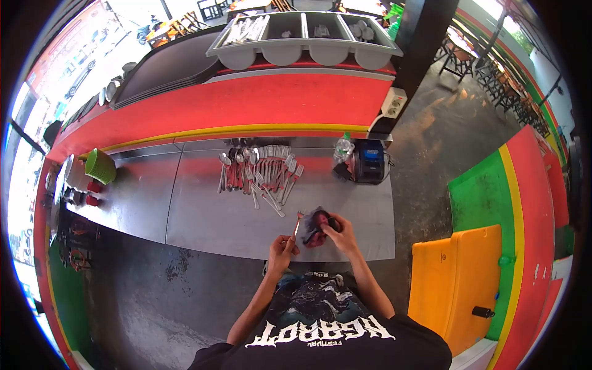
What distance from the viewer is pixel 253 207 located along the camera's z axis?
738 millimetres

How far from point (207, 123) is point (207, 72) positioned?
31.7 centimetres

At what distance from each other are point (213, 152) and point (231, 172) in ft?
0.555

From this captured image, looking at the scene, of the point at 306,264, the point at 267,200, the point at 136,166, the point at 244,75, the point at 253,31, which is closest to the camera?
the point at 253,31

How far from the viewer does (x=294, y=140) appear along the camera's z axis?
0.866 m

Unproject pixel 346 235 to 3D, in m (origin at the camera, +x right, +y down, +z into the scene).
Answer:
(0.142, 0.136, 0.488)

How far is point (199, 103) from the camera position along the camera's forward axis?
1.902 feet

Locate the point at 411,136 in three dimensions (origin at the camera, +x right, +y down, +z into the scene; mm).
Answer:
(1294, -543, 1749)

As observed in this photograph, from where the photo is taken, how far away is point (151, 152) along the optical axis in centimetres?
84.6

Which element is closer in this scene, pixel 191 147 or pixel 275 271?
pixel 275 271

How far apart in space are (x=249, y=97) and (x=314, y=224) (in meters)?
0.461

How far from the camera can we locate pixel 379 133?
2.365 ft

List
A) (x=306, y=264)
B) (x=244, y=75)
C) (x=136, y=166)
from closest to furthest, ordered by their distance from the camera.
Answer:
(x=244, y=75)
(x=136, y=166)
(x=306, y=264)

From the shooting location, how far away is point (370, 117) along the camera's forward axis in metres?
0.654

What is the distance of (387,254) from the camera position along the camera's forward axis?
649 millimetres

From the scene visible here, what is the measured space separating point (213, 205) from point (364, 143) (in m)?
0.683

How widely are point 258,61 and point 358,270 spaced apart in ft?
2.023

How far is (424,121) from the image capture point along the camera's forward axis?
71.71 inches

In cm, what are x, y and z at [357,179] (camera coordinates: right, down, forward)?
(25.7, -2.4, 73.3)

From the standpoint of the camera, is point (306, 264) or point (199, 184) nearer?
point (199, 184)

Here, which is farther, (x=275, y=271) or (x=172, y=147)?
(x=172, y=147)

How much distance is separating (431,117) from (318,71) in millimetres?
2278

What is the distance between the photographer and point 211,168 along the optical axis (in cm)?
79.5
